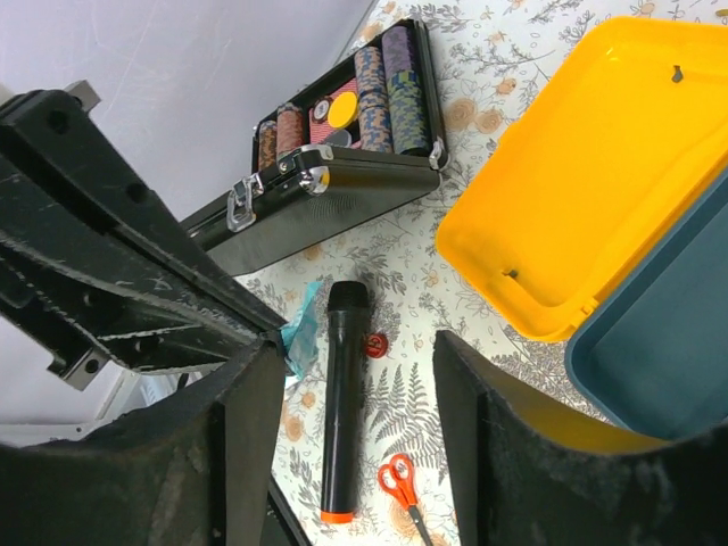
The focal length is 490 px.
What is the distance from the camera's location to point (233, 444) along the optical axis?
86 mm

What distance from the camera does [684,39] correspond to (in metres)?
0.319

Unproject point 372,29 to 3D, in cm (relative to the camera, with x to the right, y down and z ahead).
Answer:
(1.1, -33.3, 67.3)

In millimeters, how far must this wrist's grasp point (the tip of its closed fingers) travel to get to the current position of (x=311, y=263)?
485

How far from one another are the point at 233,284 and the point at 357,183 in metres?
0.208

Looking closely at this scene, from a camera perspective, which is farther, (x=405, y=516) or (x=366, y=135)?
(x=366, y=135)

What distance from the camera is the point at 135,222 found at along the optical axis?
0.169m

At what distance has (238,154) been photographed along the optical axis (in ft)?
2.565

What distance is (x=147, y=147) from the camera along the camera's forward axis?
69.7cm

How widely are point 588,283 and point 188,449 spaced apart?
286mm

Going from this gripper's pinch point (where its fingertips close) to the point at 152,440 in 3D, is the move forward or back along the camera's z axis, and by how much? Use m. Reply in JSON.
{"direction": "back", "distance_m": 0.082}

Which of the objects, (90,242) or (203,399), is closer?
(203,399)

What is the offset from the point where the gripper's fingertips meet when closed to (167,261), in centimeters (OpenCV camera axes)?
(-6.7, -2.4, 2.1)

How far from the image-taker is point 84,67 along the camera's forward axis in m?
0.605

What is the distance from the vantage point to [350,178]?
0.356m

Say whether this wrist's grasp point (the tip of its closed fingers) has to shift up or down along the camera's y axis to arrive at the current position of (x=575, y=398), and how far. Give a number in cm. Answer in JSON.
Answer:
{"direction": "down", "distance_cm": 8.0}

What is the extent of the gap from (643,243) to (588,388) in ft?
0.300

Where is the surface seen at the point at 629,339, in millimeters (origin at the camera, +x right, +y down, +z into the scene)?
(152, 38, 281)

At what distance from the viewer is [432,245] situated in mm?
516

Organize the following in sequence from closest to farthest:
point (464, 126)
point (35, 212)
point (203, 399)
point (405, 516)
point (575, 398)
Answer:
point (203, 399)
point (35, 212)
point (575, 398)
point (405, 516)
point (464, 126)

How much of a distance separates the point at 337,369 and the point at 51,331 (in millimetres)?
342

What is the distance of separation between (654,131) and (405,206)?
10.79 inches

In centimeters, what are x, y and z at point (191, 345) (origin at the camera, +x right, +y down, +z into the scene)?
(-6.7, 2.8, 19.1)

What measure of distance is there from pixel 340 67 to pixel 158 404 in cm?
61.9

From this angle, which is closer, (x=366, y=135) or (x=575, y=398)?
(x=575, y=398)

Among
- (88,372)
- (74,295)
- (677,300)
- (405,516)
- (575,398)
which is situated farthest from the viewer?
(405,516)

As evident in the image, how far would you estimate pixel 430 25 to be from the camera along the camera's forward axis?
0.603m
